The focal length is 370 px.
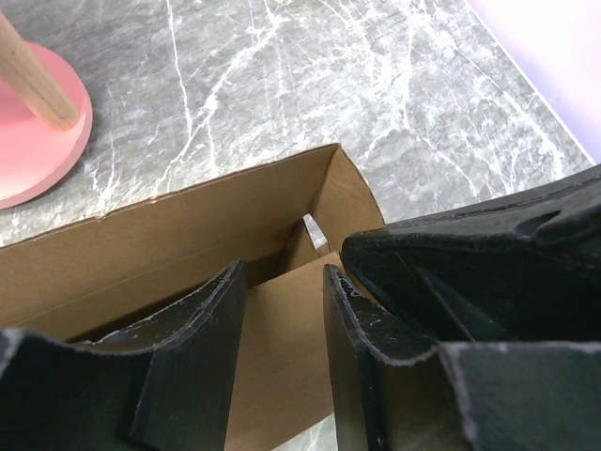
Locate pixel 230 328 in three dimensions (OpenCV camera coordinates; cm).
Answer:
(-2.1, 3.1, 11.4)

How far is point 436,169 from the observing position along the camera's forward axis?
1.313 ft

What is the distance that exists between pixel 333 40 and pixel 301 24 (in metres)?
0.044

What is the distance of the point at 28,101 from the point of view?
0.965 ft

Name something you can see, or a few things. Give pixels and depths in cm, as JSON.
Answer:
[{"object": "box", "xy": [169, 244], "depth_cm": 13.7}]

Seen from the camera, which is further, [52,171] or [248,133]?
[248,133]

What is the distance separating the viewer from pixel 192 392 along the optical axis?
0.252ft

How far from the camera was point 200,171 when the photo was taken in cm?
37.0

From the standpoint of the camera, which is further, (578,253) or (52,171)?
(52,171)

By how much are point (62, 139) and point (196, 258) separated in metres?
0.267

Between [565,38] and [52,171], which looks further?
[565,38]

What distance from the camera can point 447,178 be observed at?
0.398 meters

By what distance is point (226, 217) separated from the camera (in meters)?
0.137

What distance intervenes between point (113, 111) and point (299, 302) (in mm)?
337

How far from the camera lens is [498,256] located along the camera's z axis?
0.077 m

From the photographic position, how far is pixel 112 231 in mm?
116

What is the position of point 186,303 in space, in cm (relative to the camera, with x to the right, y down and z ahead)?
(-3.0, 2.0, 9.9)

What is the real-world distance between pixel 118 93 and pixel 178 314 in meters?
0.376
